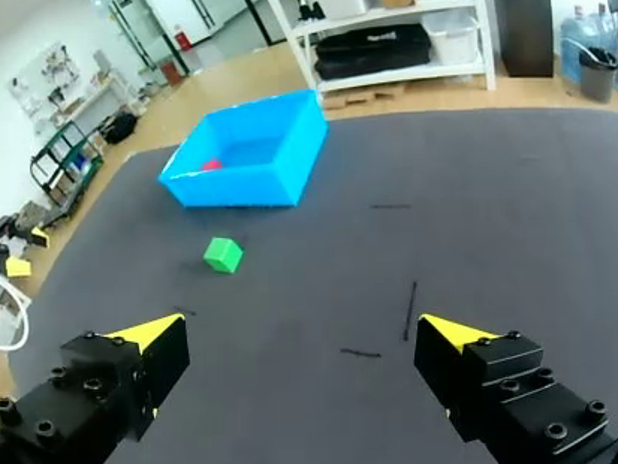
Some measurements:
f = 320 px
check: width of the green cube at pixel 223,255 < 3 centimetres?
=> No.
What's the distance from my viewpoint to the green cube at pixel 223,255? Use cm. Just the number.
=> 35.8
